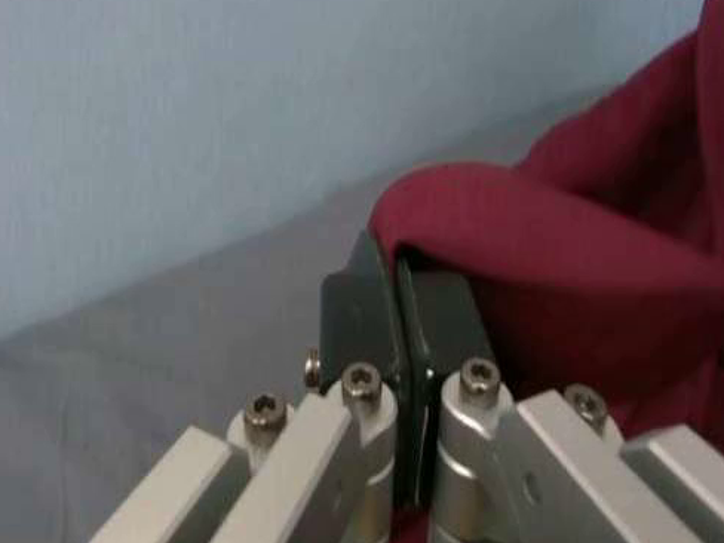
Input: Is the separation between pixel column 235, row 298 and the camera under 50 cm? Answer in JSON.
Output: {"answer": true}
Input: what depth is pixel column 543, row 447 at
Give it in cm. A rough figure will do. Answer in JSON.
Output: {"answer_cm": 8}
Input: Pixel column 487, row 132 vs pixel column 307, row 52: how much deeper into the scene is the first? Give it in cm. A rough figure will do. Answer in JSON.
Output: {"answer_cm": 12}
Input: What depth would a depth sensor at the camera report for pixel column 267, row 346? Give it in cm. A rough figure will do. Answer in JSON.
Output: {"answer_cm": 34}
